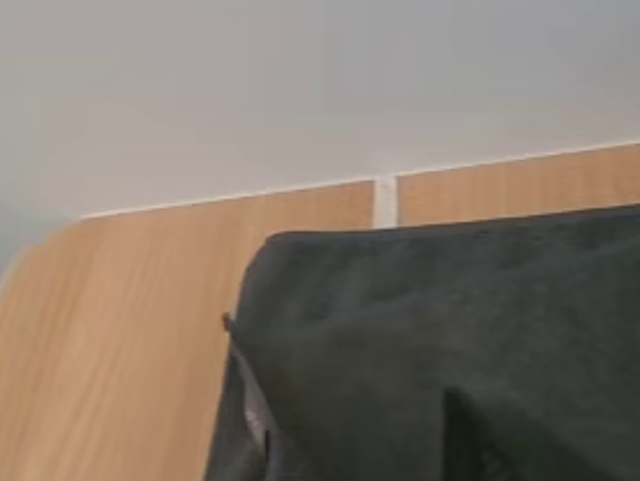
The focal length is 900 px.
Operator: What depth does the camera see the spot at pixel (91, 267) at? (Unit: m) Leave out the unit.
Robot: 0.478
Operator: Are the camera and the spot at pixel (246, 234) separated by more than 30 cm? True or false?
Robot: True.
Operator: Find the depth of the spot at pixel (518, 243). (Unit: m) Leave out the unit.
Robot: 0.405
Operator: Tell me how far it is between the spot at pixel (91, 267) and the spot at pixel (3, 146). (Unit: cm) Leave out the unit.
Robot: 7.9
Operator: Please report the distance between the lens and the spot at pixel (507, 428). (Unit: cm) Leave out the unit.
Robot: 9.6
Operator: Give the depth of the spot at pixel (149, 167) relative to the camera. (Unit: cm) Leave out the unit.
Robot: 47.1
